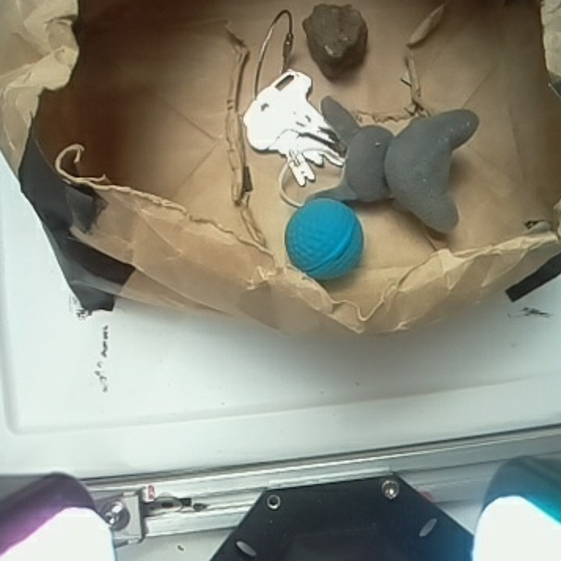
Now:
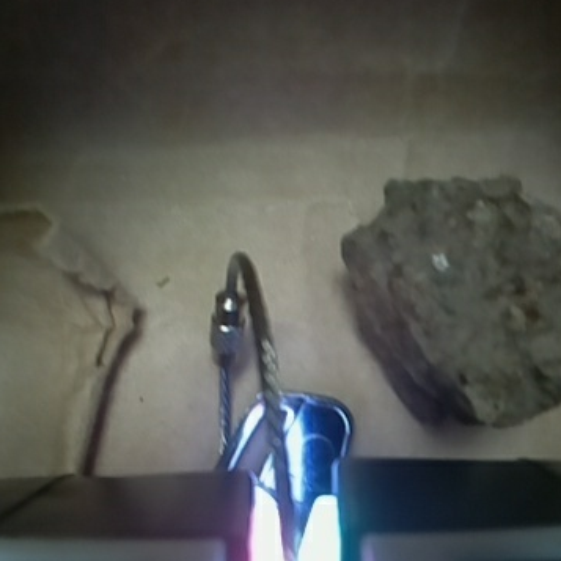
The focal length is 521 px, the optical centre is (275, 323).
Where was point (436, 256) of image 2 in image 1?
[322, 21]
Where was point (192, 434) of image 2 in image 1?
[265, 81]
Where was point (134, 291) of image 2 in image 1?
[247, 45]
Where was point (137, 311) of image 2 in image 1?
[249, 50]
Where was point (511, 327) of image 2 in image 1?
[337, 34]
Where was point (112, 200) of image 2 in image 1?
[240, 20]
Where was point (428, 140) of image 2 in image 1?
out of view
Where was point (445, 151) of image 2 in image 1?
[338, 0]
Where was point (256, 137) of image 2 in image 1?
[280, 0]
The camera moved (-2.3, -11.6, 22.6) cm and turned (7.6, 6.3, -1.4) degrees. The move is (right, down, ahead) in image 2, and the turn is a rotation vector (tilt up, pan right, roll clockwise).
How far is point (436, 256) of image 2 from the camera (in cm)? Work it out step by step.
Match in image 1: (322, 21)
Lens distortion: too large to triangulate
Depth by eye ≈ 6.8 cm
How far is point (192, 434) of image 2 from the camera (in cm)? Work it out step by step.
Match in image 1: (265, 81)
Lens distortion: small
Corrected for the turn = (265, 81) rotated by (-7.6, -6.3, 1.4) degrees = (214, 158)
Shift in y = 158 − 434 = -276 px
Pixels from centre = 158 − 323 = -165 px
Depth = (focal length × move down − pixels from centre × move ahead) ÷ shift = (521 × (-11.6) − (-165) × 22.6) ÷ (-276) = (-6043.6 − (-3729)) ÷ (-276) = -2314.6 ÷ (-276) = 8.4 cm
